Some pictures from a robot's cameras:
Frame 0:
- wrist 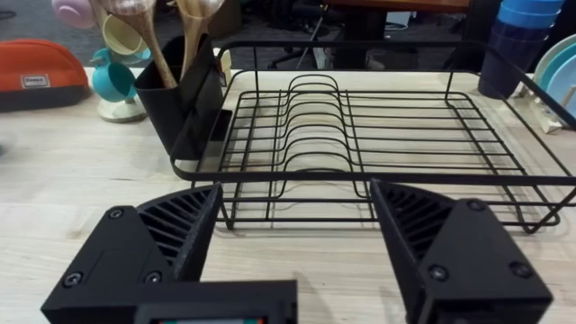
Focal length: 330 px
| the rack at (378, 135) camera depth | 47.1 cm |
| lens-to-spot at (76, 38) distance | 292.6 cm |
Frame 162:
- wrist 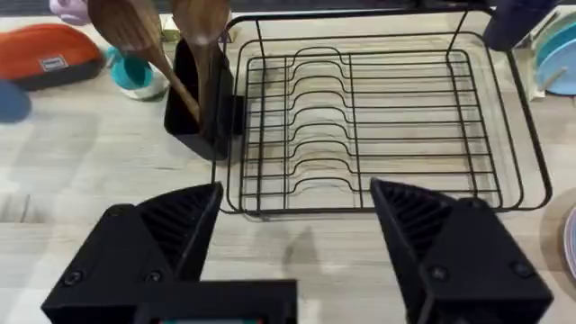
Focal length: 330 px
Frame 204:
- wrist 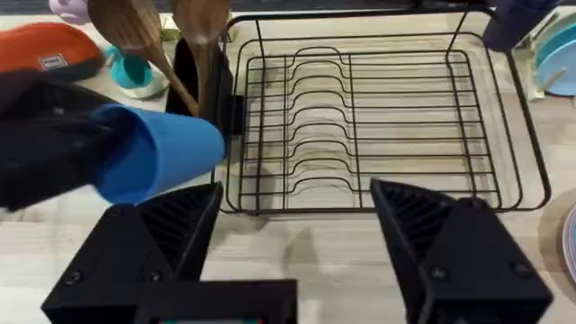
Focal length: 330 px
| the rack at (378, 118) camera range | 52.0 cm |
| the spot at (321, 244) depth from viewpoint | 45.8 cm |
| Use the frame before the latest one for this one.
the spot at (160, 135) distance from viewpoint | 53.5 cm |
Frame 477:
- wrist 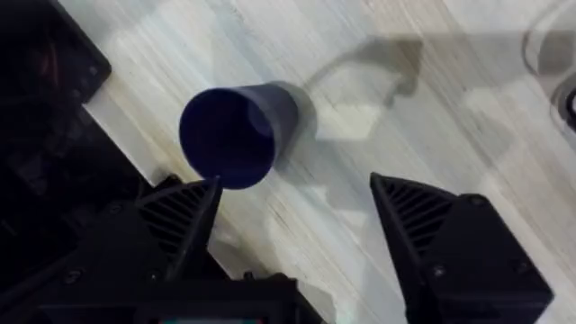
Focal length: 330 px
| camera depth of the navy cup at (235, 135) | 31.1 cm |
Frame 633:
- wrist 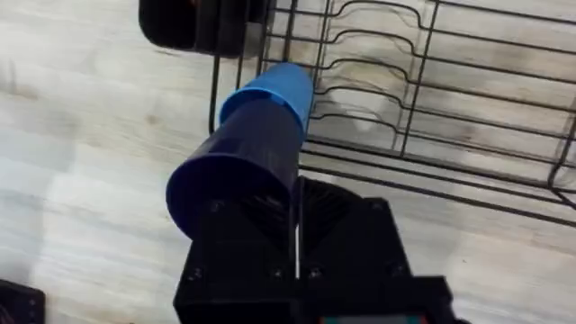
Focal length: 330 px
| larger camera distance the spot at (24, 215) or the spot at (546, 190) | the spot at (24, 215) |
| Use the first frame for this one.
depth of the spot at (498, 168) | 41.2 cm |
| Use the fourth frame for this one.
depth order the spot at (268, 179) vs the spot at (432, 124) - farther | the spot at (268, 179) |
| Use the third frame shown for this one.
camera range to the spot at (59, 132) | 20.3 cm |
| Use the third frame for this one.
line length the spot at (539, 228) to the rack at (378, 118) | 26.6 cm |
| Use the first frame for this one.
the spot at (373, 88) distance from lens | 57.0 cm |
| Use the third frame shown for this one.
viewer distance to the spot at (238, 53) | 56.3 cm |
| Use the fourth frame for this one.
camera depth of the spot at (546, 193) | 27.9 cm |
